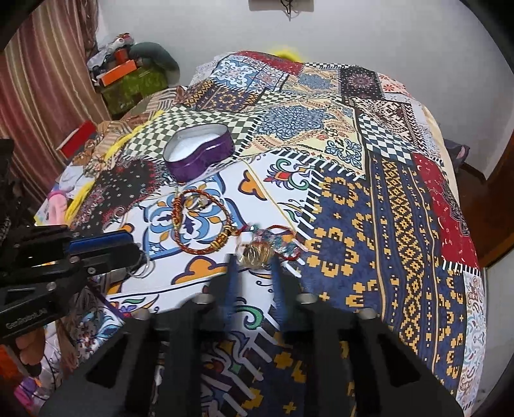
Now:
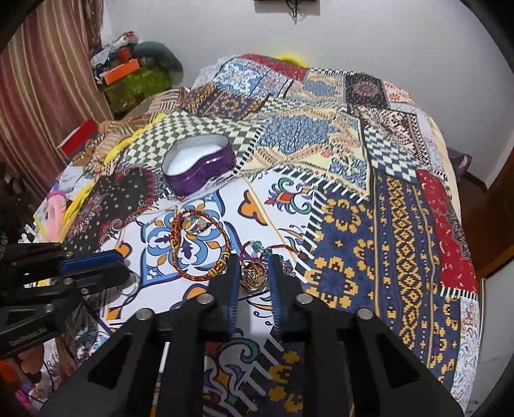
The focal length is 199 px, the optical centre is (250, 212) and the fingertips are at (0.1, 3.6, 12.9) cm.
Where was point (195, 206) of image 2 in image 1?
[196, 186]
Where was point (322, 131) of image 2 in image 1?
[317, 118]
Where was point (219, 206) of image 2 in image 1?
[220, 185]
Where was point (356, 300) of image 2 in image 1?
[357, 268]
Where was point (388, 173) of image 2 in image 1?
[383, 155]
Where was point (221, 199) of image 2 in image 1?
[221, 179]
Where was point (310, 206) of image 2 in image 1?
[308, 182]
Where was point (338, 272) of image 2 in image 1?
[337, 242]
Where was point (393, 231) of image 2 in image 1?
[390, 206]
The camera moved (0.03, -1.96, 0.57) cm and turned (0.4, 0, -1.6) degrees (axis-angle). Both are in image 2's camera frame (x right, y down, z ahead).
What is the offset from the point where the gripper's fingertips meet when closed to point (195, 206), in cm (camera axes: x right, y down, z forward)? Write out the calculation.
In image 1: (196, 186)
Lens distortion: small
Without the rotation = (196, 186) rotated by (-0.4, 0, 1.6) degrees = (197, 186)
Shift in y = 186 - 206 = -20 px
Pixels from centre = 186 - 212 = -26 px
Depth = (focal length · move down - pixels from centre · move ahead) / shift = (199 · (-1.96) - (-26) · 0.57) / (-20) = (-390.04 - (-14.82)) / (-20) = -375.22 / (-20) = 18.8 cm
Right of the camera ≈ -5.4 cm
Down from the camera ≈ -0.6 cm
From the fingertips = (right, down, depth) - fingertips = (-5.4, -0.6, 18.8) - (0.1, 3.6, 12.9) = (-5.5, -4.2, 5.9) cm
Would closing now pinch that exact spot? no
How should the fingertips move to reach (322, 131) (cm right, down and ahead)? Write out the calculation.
In image 1: (317, 118)
Lens distortion: too large to triangulate
Depth by eye ≈ 27.0 cm
Right of the camera ≈ 10.9 cm
Down from the camera ≈ -12.2 cm
From the fingertips = (right, down, depth) - fingertips = (10.9, -12.2, 27.0) - (0.1, 3.6, 12.9) = (10.8, -15.8, 14.1) cm
Would closing now pinch that exact spot? no
